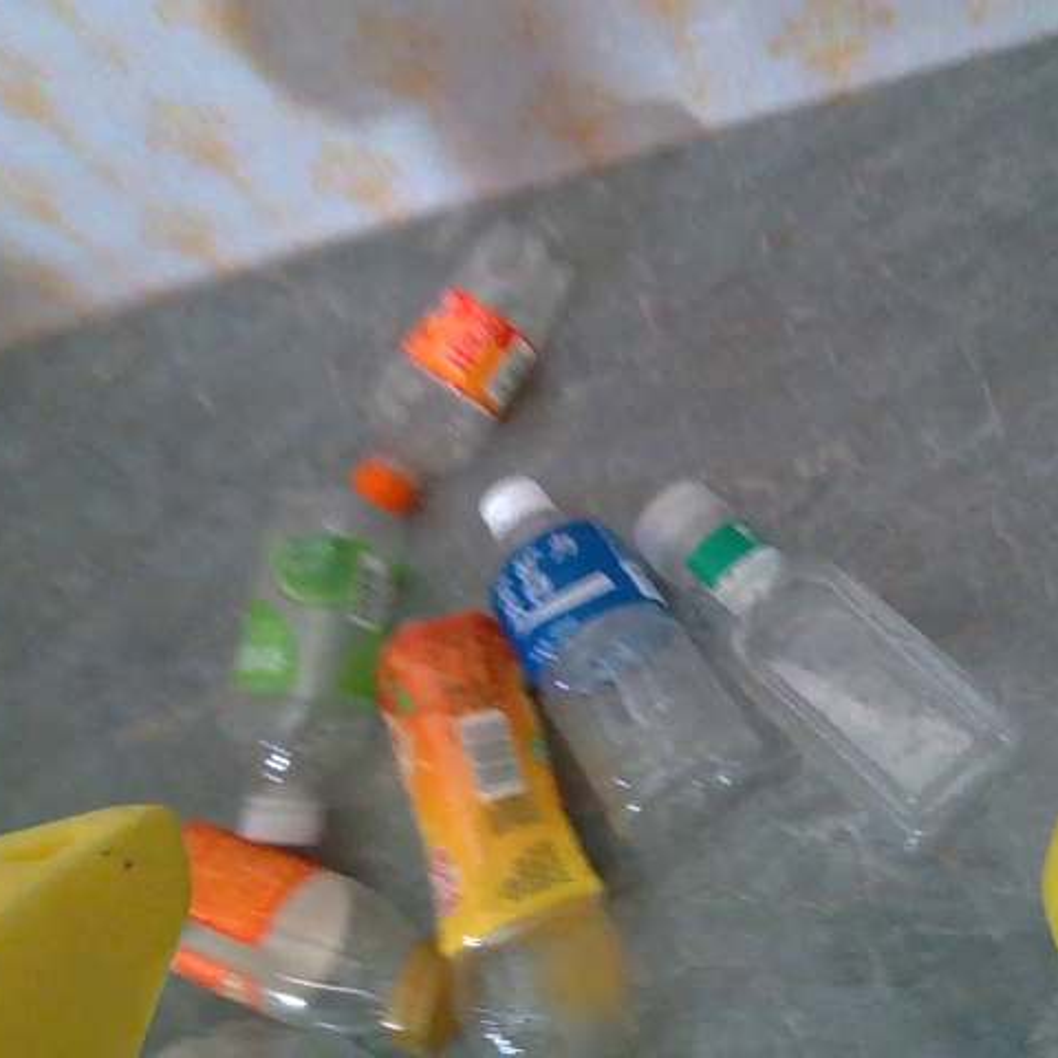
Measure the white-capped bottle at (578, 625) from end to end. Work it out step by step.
Actual span ≈ 16.7 cm
Edge pixels: (487, 493), (708, 814)
Apparent span = √((708 - 487)² + (814 - 493)²) = 390 px
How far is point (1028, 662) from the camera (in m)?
0.326
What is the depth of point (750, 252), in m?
0.442
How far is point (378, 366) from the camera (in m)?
0.509
